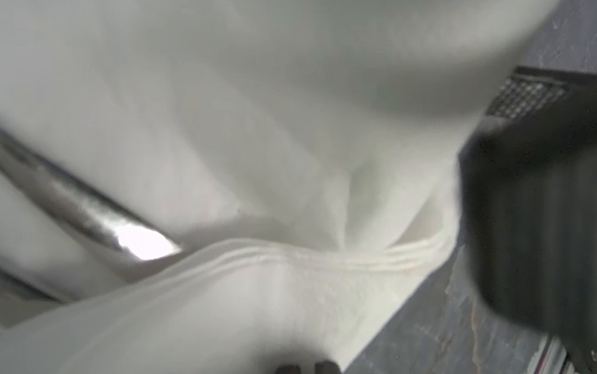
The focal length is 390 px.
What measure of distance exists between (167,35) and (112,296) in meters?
0.048

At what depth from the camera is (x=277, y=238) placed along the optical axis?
96 mm

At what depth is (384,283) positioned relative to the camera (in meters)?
0.115

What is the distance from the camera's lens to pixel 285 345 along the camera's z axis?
0.096 m

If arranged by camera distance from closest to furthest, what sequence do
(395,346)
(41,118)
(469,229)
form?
(469,229), (41,118), (395,346)

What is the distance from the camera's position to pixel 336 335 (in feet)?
0.344

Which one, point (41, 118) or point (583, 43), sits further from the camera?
point (583, 43)

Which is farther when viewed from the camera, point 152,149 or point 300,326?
point 300,326

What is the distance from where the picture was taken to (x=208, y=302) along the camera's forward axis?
8.5cm

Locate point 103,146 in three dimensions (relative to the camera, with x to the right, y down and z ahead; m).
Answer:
(-0.036, -0.007, 0.072)

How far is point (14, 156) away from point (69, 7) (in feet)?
0.083

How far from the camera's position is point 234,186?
0.088 meters

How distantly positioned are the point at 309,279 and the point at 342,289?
1.2 cm

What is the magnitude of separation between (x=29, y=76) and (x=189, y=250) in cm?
4.2

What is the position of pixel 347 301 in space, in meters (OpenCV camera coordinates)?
(0.013, 0.028, 0.106)

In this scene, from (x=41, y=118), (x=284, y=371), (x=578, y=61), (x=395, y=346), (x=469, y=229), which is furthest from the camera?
(x=578, y=61)

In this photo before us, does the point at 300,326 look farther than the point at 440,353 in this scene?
No

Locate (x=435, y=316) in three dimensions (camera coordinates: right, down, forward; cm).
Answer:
(5.1, 4.4, 14.6)

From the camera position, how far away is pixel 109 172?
7.4cm

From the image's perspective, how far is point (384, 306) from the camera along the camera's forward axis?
118 mm

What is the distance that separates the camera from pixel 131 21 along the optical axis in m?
0.071

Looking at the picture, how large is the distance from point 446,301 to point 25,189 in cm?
13.7

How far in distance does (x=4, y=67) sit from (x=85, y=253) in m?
0.033
